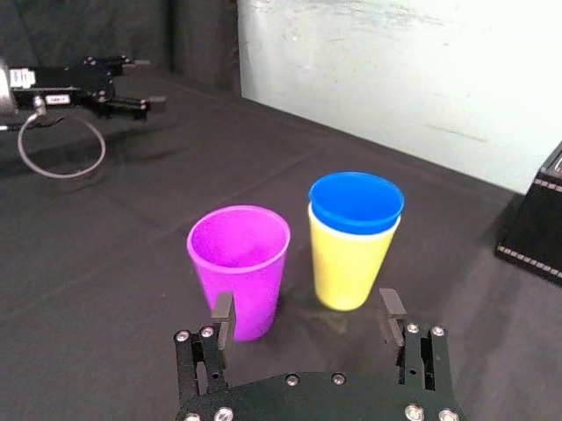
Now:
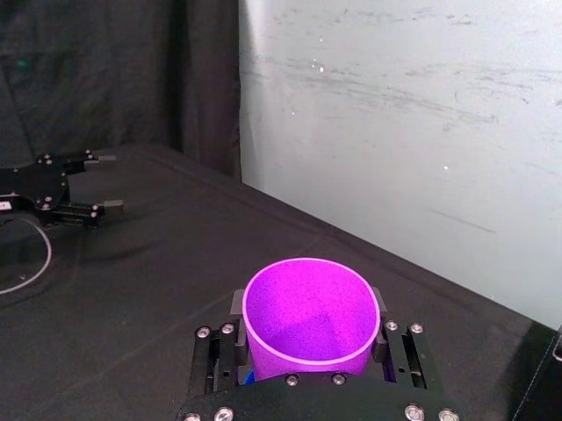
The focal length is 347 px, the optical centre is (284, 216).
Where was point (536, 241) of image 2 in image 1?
[521, 146]
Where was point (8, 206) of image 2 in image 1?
[67, 100]
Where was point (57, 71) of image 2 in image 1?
out of view
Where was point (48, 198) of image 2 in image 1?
[102, 92]
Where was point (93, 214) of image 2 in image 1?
[143, 106]
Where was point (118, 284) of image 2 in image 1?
[164, 175]
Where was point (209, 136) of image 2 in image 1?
[211, 64]
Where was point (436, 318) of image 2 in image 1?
[438, 192]
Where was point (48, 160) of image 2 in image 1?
[92, 62]
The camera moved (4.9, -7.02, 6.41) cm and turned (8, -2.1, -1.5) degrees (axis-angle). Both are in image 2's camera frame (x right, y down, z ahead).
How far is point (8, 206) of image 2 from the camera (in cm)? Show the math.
In image 1: (67, 100)
Lens distortion: small
Without the rotation = (67, 100) rotated by (-8, 2.1, 1.5) degrees = (94, 149)
Parallax in x = 94 - 8 = 86 px
Pixels from centre = 94 - 284 = -190 px
Depth = (focal length * move right - pixels from centre * move ahead) / parallax = (347 * 4.9 - (-190) * 6.41) / 86 = (1700.3 - (-1217.9)) / 86 = 2918.2 / 86 = 33.9 cm
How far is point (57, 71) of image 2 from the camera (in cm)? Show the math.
In image 1: out of view, so can't triangulate
Estimated depth ≈ 67.6 cm
